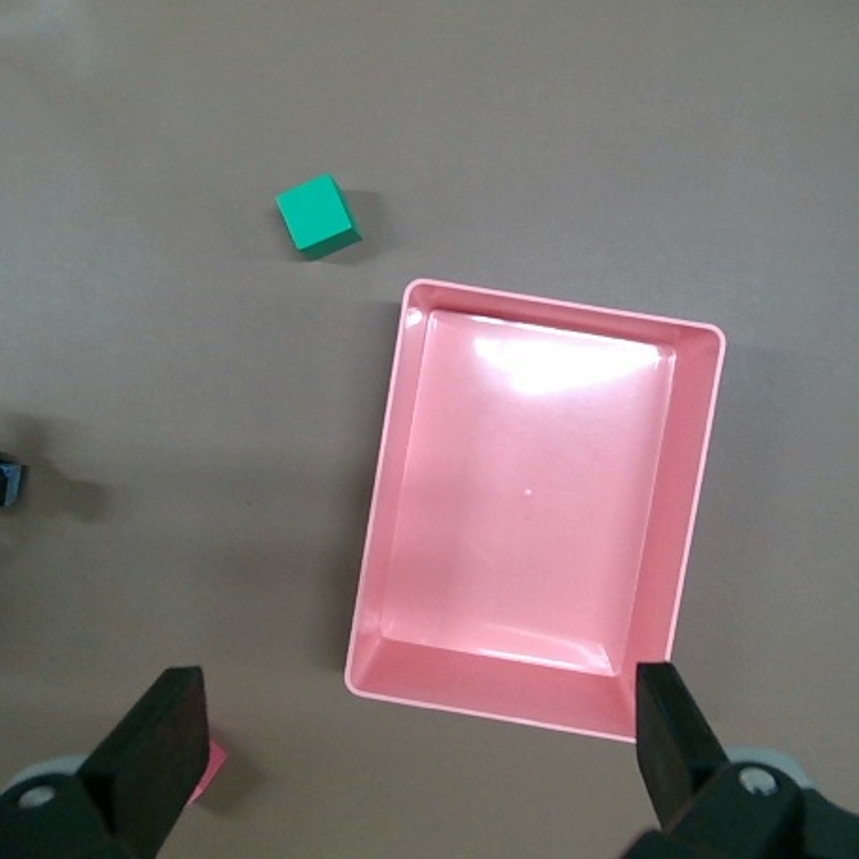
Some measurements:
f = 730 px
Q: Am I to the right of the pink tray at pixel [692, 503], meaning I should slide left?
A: Nope
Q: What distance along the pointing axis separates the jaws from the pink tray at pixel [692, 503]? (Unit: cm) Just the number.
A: 37.4
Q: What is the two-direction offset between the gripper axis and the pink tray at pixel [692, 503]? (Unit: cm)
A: 18.1 right, 5.4 down
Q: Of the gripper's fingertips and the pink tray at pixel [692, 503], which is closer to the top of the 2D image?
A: The pink tray at pixel [692, 503]
